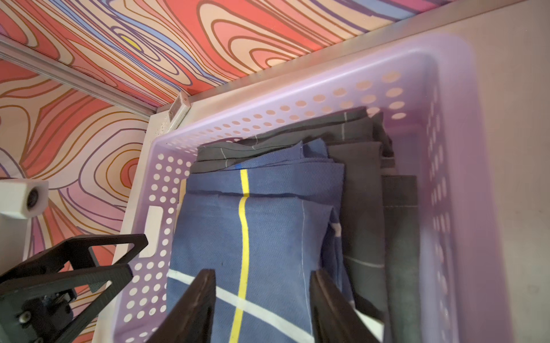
The range from the camera to the spot at [56, 51] is 0.41 m.
The spot at [261, 322] is at a depth of 0.17 m.
In camera coordinates, the spot at [374, 73] has a depth of 0.12 m.
distance from the spot at [358, 109] to the spot at [358, 324] is roughly 0.13 m
The spot at [374, 73] and the spot at [80, 81] are 0.64 m apart.
Comparing how far the spot at [101, 143] and the spot at [358, 109] are from the camera, the farther is the spot at [101, 143].
Along the camera's viewing axis, the spot at [358, 324] is 0.06 m out.
